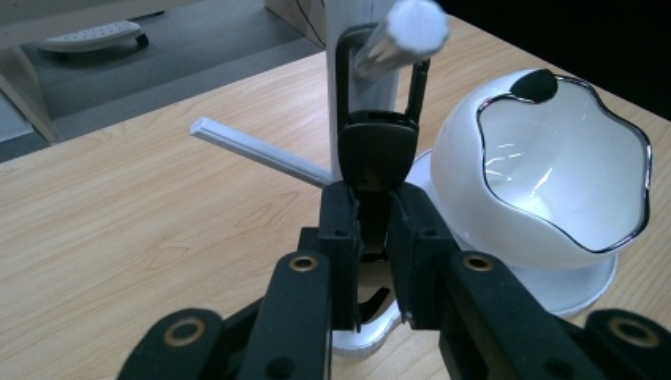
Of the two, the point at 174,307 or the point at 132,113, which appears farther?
the point at 132,113

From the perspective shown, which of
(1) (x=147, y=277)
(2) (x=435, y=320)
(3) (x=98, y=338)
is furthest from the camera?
(1) (x=147, y=277)

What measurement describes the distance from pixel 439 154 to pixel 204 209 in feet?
0.63

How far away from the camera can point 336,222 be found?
3.34 inches

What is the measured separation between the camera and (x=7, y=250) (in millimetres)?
263

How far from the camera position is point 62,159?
32.6 cm

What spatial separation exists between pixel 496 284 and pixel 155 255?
10.24 inches

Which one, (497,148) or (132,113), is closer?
(497,148)

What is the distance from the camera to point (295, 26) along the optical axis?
1.79 meters

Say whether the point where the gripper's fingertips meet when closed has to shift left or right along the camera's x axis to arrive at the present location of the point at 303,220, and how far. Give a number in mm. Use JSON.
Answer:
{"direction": "left", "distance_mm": 36}

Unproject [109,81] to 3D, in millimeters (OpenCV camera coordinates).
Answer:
(-982, -473, 1482)

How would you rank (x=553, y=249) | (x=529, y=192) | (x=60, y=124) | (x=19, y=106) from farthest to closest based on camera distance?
(x=60, y=124) > (x=19, y=106) > (x=529, y=192) > (x=553, y=249)

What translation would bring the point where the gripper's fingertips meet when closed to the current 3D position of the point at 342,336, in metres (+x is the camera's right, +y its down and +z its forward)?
(-0.005, 0.083, 0.099)

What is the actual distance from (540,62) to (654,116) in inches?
5.44

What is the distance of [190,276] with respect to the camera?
0.25 meters

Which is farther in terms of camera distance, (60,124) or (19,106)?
(60,124)

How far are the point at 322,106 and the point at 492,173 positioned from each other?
7.61 inches

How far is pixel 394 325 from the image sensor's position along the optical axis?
0.22 metres

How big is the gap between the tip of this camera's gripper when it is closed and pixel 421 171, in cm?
20.0

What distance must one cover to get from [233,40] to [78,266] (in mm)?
1699

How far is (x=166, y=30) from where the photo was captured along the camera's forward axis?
177.1 cm

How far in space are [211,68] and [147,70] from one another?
11.15 inches

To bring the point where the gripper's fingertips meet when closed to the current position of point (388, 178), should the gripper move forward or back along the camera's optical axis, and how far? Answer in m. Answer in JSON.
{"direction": "back", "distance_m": 0.017}

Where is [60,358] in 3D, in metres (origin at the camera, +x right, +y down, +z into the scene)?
(-0.173, 0.106, 0.215)

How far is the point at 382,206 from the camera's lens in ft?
0.34

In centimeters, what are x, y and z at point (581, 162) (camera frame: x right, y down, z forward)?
(18.1, -2.1, 25.1)

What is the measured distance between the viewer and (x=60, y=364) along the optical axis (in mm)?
212
